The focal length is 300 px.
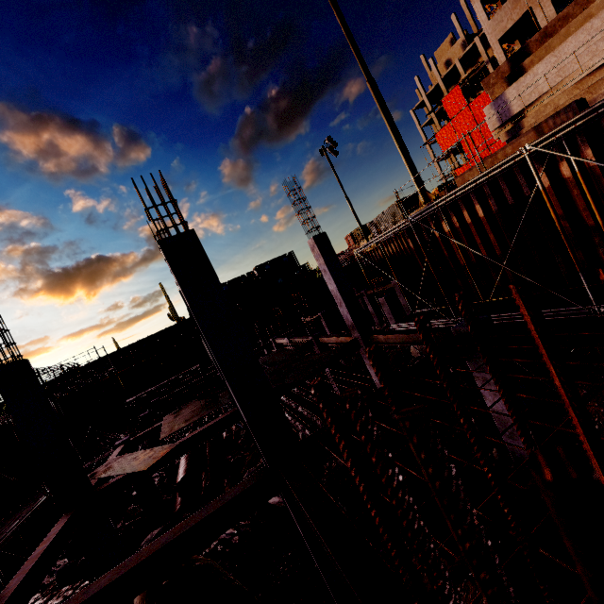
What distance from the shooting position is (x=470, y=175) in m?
11.1

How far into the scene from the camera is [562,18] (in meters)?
9.41

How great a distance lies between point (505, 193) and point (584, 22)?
218 inches

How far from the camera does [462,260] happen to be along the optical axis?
1130 centimetres

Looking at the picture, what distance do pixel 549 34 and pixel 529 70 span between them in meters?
1.17

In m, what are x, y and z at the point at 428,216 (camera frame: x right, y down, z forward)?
(4.94, -3.33, 11.76)

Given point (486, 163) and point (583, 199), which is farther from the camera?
point (486, 163)

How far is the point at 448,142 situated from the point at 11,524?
71.5m

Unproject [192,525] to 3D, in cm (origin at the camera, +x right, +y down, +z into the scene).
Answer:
(-165, 336, 454)

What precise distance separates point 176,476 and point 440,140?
6756 cm

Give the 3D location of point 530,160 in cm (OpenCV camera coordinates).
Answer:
(510, -314, 673)

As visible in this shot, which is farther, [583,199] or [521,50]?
[521,50]

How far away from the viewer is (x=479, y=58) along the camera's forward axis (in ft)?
172

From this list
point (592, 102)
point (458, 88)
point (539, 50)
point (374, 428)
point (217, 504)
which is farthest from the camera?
point (458, 88)

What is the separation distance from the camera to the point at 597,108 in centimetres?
613

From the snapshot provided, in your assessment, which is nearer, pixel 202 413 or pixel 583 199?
pixel 583 199

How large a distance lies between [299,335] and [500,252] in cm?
2781

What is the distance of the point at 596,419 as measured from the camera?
278 inches

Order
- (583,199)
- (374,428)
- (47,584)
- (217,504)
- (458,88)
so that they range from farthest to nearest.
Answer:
1. (458,88)
2. (47,584)
3. (583,199)
4. (217,504)
5. (374,428)

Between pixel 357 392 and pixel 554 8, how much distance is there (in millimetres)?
37298

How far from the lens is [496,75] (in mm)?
11242

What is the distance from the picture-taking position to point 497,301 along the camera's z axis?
10.5 m

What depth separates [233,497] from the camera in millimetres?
4742
